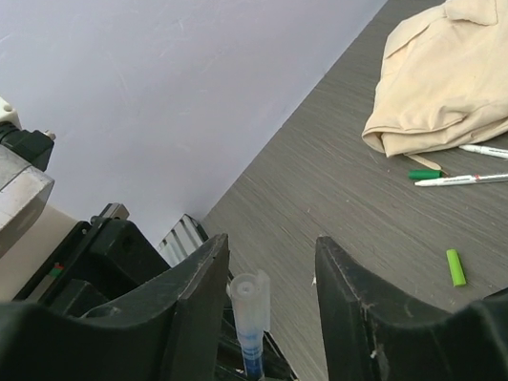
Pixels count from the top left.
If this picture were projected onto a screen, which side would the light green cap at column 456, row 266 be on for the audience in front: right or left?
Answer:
Right
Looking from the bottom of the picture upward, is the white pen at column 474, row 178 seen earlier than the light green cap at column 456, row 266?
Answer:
No
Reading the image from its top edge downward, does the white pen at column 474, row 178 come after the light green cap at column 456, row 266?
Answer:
No
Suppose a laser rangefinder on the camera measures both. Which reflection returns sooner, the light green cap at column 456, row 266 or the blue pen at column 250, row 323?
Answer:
The blue pen
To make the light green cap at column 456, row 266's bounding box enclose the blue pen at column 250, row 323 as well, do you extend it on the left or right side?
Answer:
Left
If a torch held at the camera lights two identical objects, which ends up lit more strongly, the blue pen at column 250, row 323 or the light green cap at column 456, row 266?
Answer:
The blue pen
